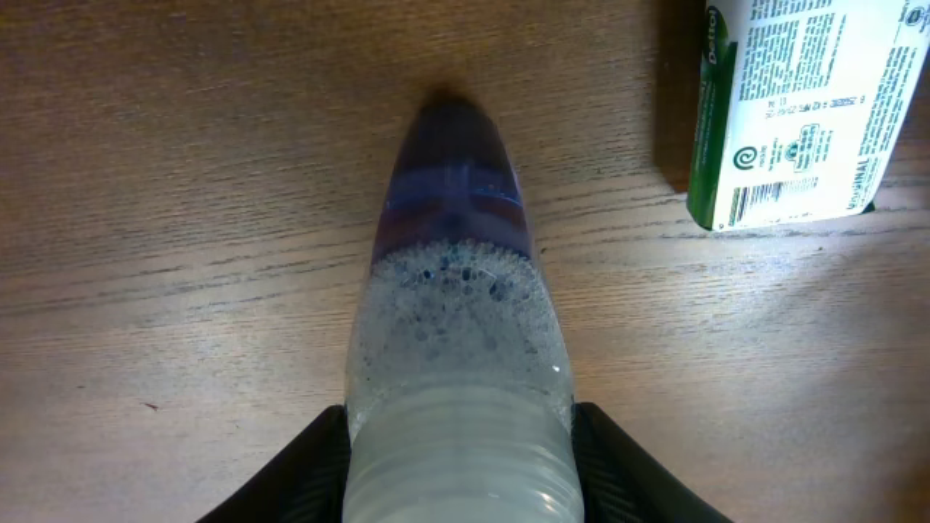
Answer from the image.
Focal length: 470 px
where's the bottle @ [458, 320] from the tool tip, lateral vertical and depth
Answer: The move that takes the tool tip to the bottle @ [458, 320], in its own frame, is 0.0 inches to the left, 1.1 inches up and 0.0 inches back.
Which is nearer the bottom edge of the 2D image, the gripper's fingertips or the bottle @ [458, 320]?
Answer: The gripper's fingertips are closer to the bottom edge than the bottle @ [458, 320].
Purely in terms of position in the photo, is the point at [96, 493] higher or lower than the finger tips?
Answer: In the photo, the point at [96, 493] appears lower than the finger tips.
